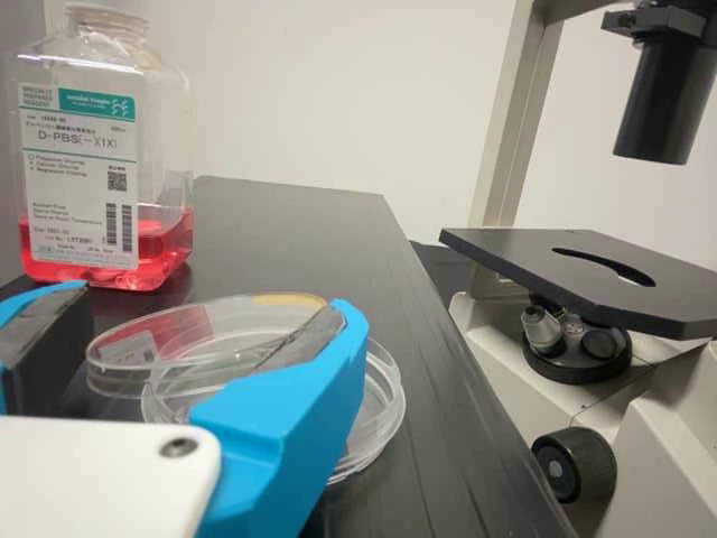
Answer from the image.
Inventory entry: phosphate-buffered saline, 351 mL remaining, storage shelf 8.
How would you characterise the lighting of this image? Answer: Fairly even indoor lighting, slightly dim.
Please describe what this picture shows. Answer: The picture shows a gripper with blue fingers at a clear round dish and lid on a dark bench, with a labelled container of red liquid behind them and a microscope to the right.
Estimate how far from the lens pixel (472, 219) is. Round it. Answer: approximately 47 cm
what is distance of pixel (394, 362) to the camera
Round it. Answer: approximately 23 cm
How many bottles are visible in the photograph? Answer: There is one bottle in the photograph.
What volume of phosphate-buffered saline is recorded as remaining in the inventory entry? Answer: The recorded remaining volume is 351 mL.
